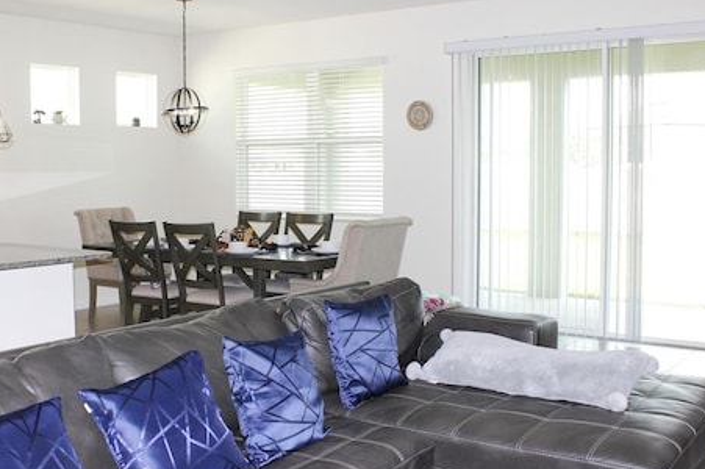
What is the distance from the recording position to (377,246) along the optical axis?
5758 millimetres

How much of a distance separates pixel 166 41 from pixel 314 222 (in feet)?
10.1

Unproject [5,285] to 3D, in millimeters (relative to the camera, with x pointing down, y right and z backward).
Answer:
(267, -1821, -4415)

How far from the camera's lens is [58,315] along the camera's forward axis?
467 cm

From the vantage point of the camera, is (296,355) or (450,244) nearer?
(296,355)

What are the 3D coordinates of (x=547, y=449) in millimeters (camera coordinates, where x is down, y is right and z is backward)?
(711, 646, -2858)

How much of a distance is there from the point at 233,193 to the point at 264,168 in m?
0.44

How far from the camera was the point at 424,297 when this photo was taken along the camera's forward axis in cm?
469

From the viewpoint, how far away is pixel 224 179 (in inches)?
344

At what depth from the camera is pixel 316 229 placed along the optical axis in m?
8.33

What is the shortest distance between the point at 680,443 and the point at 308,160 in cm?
577

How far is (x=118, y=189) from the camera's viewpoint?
8356 millimetres

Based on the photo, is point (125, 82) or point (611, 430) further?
point (125, 82)

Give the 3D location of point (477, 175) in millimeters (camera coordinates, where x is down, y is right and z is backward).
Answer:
(-497, 1056, -7235)

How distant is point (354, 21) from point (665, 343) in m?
3.83

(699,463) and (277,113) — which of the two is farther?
(277,113)

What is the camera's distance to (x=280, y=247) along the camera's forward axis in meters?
6.36

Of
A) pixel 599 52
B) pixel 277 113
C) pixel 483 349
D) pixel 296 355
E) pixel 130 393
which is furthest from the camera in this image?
pixel 277 113

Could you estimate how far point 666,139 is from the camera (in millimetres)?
7996

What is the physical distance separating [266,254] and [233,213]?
288cm

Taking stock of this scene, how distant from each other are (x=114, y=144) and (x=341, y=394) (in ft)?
18.7

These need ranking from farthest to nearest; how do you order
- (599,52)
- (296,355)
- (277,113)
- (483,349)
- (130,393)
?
(277,113), (599,52), (483,349), (296,355), (130,393)

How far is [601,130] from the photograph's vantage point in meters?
6.63
